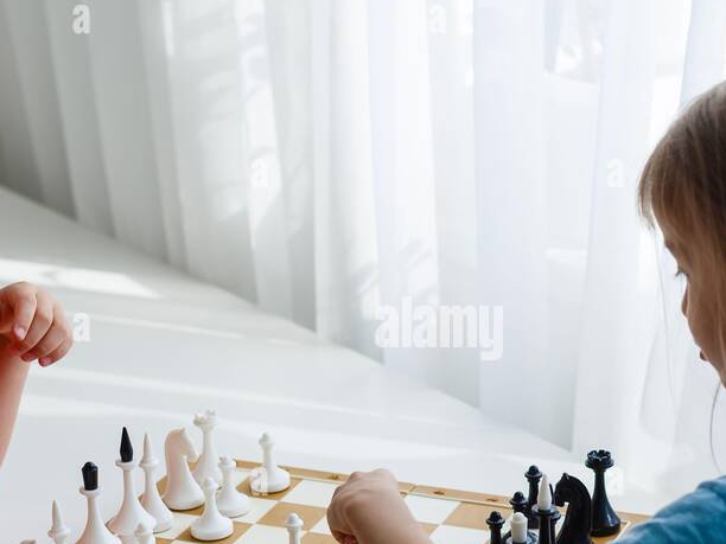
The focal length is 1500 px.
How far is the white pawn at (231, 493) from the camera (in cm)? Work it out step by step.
Endpoints: (228, 456), (234, 518)
Physical span ≈ 5.8 cm
Apparent span = sqrt((234 - 228)^2 + (518 - 456)^2) = 62 px
Depth = focal length * physical span / apparent span = 1500 * 5.8 / 62 = 140.3 cm
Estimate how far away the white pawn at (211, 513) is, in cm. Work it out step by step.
Endpoints: (211, 480), (211, 542)
Physical span ≈ 5.6 cm
Apparent span = 542 - 480 = 62 px
Depth = focal length * physical span / apparent span = 1500 * 5.6 / 62 = 135.5 cm
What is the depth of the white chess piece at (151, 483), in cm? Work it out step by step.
Endpoints: (142, 439), (170, 531)
Physical span ≈ 8.8 cm
Apparent span = sqrt((170 - 142)^2 + (531 - 439)^2) = 96 px
Depth = focal length * physical span / apparent span = 1500 * 8.8 / 96 = 137.5 cm
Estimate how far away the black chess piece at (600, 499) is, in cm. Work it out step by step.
Endpoints: (600, 449), (606, 538)
Physical span ≈ 8.0 cm
Apparent span = sqrt((606 - 600)^2 + (538 - 449)^2) = 89 px
Depth = focal length * physical span / apparent span = 1500 * 8.0 / 89 = 134.8 cm
